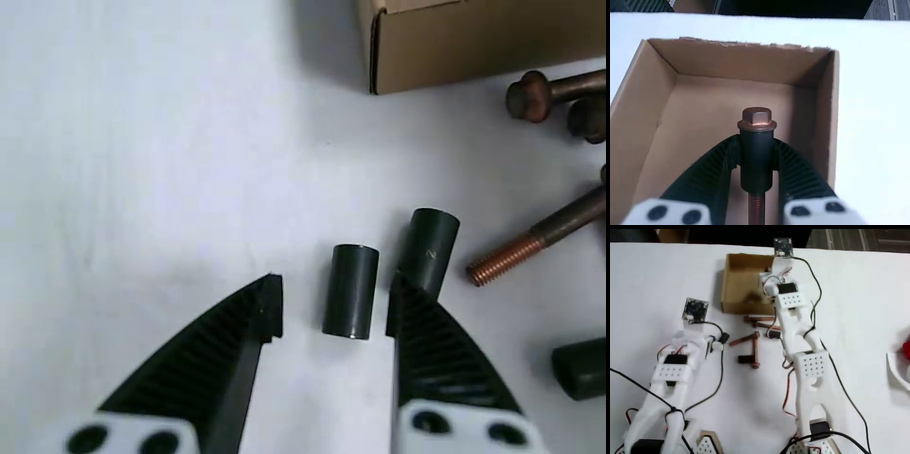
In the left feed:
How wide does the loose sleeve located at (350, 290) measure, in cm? 1.7
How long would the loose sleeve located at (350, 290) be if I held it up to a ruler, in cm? 3.3
